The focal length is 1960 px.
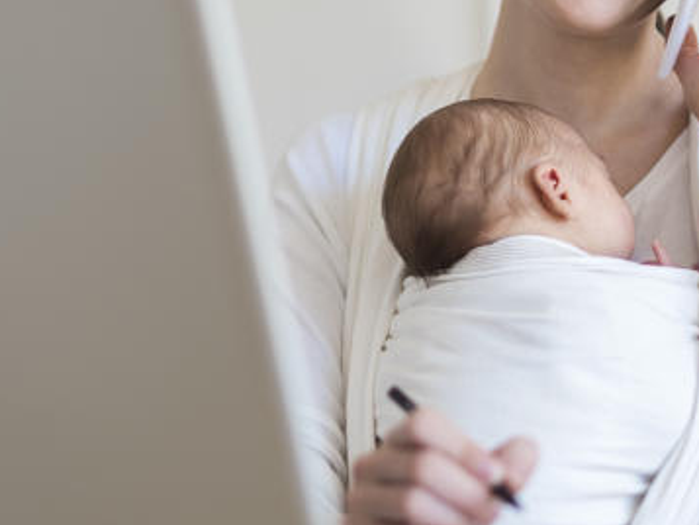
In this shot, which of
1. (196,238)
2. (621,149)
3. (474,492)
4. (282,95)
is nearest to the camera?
(196,238)

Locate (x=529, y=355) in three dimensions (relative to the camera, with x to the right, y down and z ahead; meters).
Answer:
(0.11, 0.05, 1.15)

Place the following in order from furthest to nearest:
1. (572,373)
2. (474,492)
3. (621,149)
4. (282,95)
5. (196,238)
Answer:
(282,95) → (621,149) → (572,373) → (474,492) → (196,238)

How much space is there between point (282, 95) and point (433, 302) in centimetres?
219

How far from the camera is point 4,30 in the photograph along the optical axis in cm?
71

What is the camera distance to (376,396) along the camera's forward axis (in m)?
1.27

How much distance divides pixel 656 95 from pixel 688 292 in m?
0.27

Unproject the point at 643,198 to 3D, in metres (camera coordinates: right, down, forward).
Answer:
(0.20, -0.04, 1.35)

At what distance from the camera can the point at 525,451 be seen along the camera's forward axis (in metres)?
0.94

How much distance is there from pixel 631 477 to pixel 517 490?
0.21 m

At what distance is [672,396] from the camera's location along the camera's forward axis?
1160 mm

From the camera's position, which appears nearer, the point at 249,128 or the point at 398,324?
the point at 249,128

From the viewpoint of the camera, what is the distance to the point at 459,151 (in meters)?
1.29

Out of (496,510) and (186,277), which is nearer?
(186,277)

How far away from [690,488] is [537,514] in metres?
0.10

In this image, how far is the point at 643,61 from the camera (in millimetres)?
1441

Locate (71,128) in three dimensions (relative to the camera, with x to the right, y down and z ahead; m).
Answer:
(-0.10, -0.05, 0.70)

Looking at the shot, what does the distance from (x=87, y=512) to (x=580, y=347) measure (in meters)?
0.49

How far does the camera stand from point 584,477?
1124mm

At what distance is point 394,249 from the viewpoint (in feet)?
4.46

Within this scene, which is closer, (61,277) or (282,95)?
(61,277)

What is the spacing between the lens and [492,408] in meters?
1.15

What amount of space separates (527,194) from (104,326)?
0.59 m
